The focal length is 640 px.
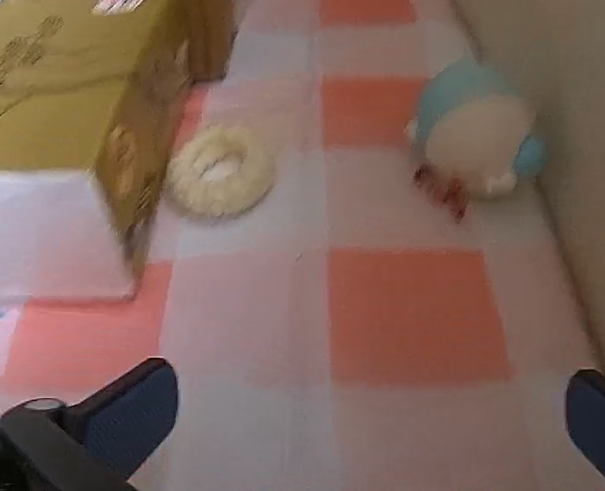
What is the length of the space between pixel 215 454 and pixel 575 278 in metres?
0.137

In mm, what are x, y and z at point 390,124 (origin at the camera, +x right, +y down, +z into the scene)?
(38, -53, 277)

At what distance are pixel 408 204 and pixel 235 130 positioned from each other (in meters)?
0.076

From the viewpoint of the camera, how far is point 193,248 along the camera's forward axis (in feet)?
0.758

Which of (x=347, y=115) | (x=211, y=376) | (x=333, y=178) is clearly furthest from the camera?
(x=347, y=115)

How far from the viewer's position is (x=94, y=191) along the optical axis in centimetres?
18.0

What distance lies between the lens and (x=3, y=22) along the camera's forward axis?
0.805 ft

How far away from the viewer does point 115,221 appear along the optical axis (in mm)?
194

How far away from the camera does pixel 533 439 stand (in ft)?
0.562

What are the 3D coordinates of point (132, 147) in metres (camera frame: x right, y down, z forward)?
(-0.058, -0.032, 0.210)

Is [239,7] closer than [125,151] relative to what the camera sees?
No

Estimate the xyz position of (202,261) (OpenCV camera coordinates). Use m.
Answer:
(-0.036, 0.006, 0.227)

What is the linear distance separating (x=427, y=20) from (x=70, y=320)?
25.6cm

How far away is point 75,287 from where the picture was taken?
21.0 cm

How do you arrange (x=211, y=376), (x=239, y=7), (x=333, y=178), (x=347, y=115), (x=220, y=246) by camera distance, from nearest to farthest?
1. (x=211, y=376)
2. (x=220, y=246)
3. (x=333, y=178)
4. (x=347, y=115)
5. (x=239, y=7)

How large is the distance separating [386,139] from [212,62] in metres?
0.097

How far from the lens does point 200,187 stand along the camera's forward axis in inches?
9.41

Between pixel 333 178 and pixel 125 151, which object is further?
pixel 333 178

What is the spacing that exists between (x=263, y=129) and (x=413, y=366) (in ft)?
0.439

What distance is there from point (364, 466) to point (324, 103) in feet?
0.573

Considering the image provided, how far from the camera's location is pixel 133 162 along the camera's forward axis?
0.212m

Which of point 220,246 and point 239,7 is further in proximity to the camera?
point 239,7

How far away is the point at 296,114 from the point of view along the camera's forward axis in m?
0.285
